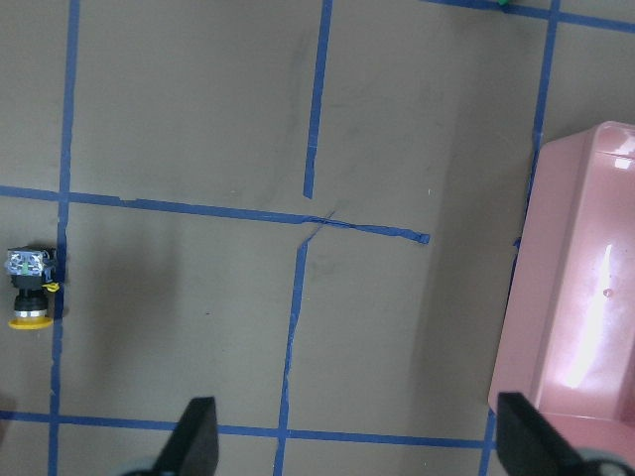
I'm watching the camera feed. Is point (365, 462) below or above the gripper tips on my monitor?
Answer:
In the picture, point (365, 462) is below the gripper tips.
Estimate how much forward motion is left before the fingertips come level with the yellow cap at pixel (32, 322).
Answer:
Moving straight along its axis, the tool tip reaches the level of the yellow cap at pixel (32, 322) after 11.0 in.
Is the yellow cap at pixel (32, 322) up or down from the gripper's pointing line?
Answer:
To aim directly at the yellow cap at pixel (32, 322), the end effector must shift, in its own frame, down.
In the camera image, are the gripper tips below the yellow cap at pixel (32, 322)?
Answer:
Yes.
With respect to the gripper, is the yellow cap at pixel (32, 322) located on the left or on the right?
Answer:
Relative to the end effector, the yellow cap at pixel (32, 322) falls on the left.
